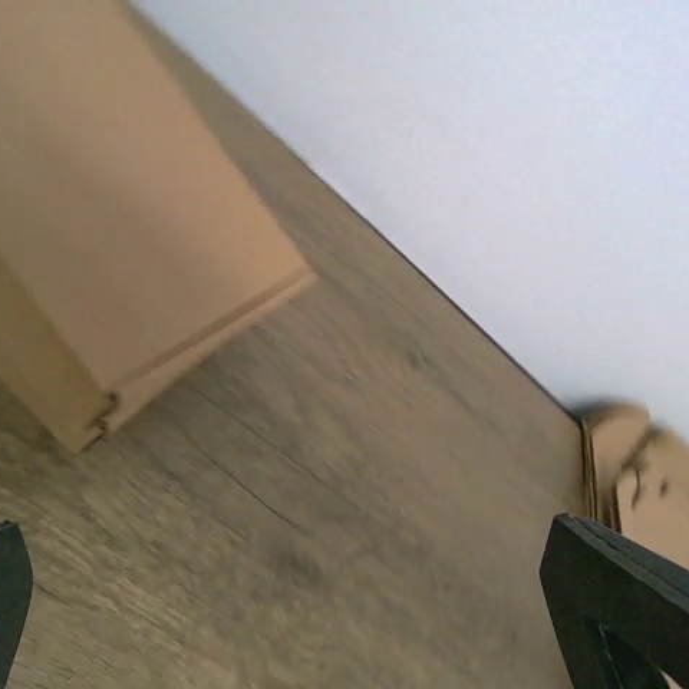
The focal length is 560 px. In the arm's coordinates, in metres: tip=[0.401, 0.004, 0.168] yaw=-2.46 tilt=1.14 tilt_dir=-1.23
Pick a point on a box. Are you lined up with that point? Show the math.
Box: pixel (13, 144)
Spot straight below the gripper: (34, 643)
Offset right in the picture ≈ -0.063 m
Offset up in the picture ≈ 0.156 m
Picture right, in the arm's axes = (cos(yaw), sin(yaw)) = (cos(-2.46), sin(-2.46)) = (-0.777, -0.630)
Picture up, in the arm's axes = (-sin(yaw), cos(yaw)) = (0.630, -0.777)
Move = offset right × picture right + offset up × picture up = -0.063 × (-0.777, -0.630) + 0.156 × (0.630, -0.777) = (0.147, -0.082) m
Target = tip + move = (0.401, 0.004) + (0.147, -0.082) = (0.548, -0.078) m
Length of the move = √(0.147² + (-0.082)²) = 0.168 m
Lined up (within 0.02 m)? 0.168 ≥ 0.02, so no
